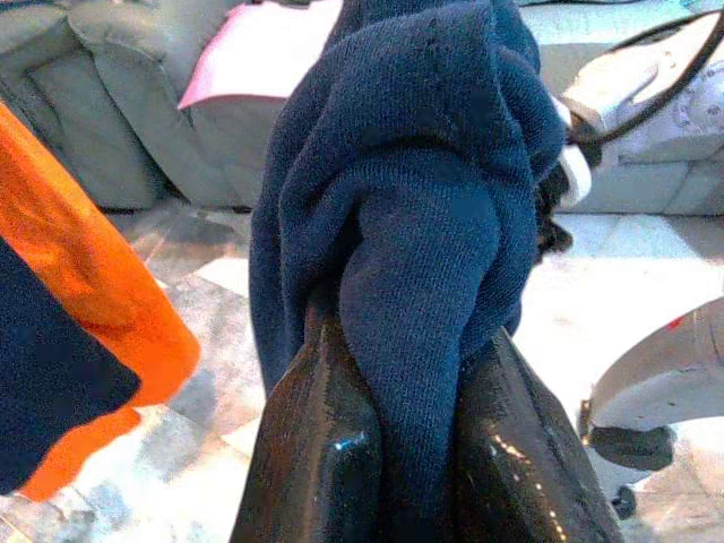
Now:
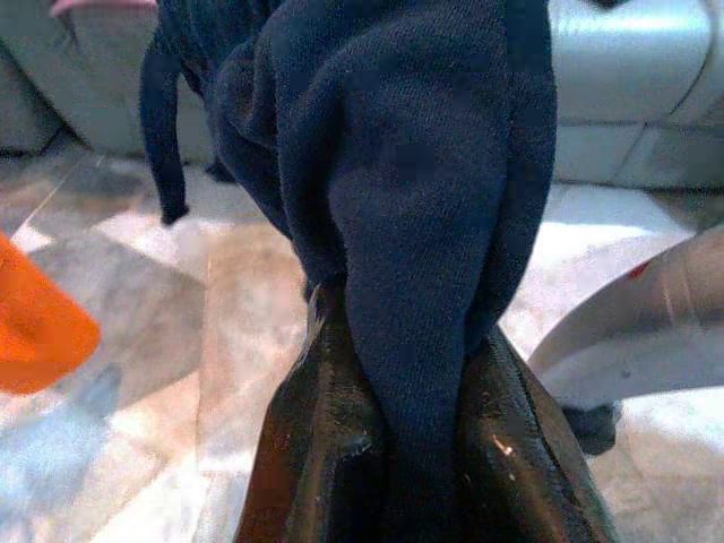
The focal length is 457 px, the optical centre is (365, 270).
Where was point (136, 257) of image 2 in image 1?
[234, 297]
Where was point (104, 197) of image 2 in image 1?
[203, 245]
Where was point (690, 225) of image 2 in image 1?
out of view
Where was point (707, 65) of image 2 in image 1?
out of view
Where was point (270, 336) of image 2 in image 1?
hidden
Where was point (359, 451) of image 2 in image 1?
on the gripper
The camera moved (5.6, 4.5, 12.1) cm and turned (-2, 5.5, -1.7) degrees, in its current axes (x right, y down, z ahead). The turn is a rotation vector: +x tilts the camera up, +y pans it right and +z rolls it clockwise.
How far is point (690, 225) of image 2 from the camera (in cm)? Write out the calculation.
In image 1: out of view, so can't triangulate
Depth ≈ 105.2 cm
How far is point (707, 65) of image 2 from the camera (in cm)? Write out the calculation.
In image 1: out of view, so can't triangulate
Depth ≈ 81.4 cm
